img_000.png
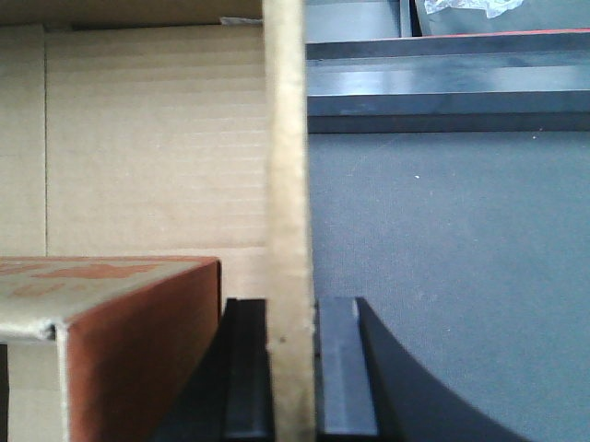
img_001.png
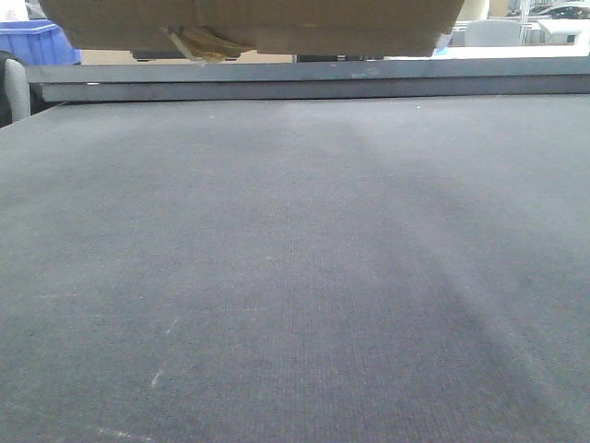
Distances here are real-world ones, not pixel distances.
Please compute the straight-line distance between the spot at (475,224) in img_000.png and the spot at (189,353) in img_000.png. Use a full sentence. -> In the real scene, the spot at (475,224) in img_000.png and the spot at (189,353) in img_000.png are separated by 498 mm, point to point.
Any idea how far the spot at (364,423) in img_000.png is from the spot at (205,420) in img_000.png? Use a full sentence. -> The distance from the spot at (364,423) in img_000.png to the spot at (205,420) in img_000.png is 25 mm.
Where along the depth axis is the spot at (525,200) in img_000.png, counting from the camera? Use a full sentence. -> In camera coordinates, the spot at (525,200) in img_000.png has a depth of 617 mm.
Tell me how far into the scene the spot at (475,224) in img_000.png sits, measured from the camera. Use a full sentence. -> Measured from the camera, the spot at (475,224) in img_000.png is 600 mm away.
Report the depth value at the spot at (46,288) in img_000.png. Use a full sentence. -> Relative to the camera, the spot at (46,288) in img_000.png sits at a depth of 147 mm.
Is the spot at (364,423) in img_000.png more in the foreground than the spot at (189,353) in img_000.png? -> yes
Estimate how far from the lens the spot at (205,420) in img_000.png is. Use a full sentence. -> The spot at (205,420) in img_000.png sits 70 mm from the camera.
